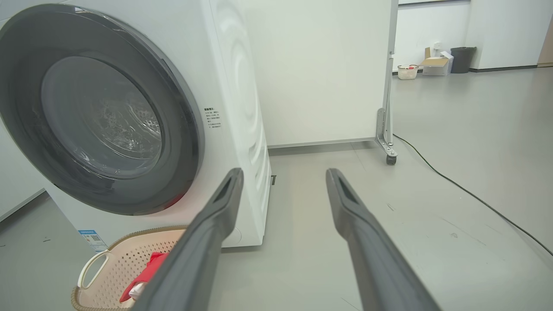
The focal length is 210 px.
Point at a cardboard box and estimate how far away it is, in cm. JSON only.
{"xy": [436, 66], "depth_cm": 270.0}
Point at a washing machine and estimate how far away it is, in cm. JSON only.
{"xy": [133, 120], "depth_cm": 46.8}
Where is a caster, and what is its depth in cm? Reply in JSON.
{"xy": [390, 159], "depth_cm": 95.2}
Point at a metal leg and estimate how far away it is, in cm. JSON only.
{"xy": [381, 117], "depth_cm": 105.1}
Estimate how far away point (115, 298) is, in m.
0.534
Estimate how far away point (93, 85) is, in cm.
41.8
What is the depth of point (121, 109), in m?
0.454
